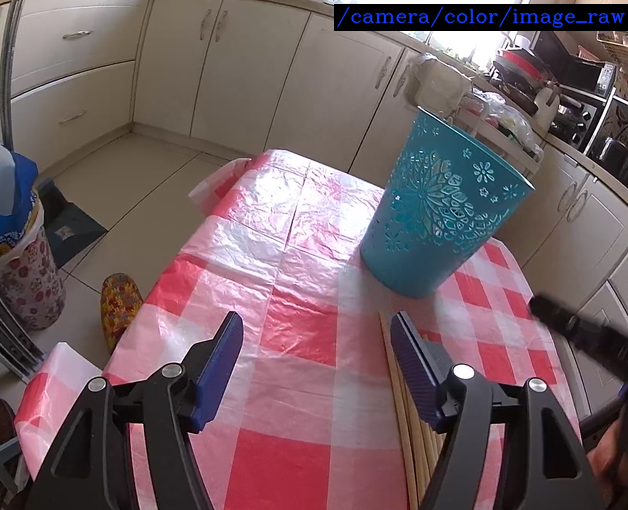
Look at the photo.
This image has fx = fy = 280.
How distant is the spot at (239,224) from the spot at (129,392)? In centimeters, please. Close to 19.5 centimetres.
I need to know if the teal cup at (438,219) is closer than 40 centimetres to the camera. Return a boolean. true
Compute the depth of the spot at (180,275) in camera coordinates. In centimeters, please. That's 18.2 centimetres.
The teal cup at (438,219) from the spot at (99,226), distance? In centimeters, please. Looks like 87.8 centimetres.
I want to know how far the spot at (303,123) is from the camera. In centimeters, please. I'd say 99.6 centimetres.
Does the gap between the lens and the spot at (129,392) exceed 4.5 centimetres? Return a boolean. true
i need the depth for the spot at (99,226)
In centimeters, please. Depth: 65.1 centimetres.
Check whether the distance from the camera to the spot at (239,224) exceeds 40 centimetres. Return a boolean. false
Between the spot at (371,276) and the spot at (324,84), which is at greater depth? My answer is the spot at (324,84).
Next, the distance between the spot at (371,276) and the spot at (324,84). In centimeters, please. I get 89.5 centimetres.
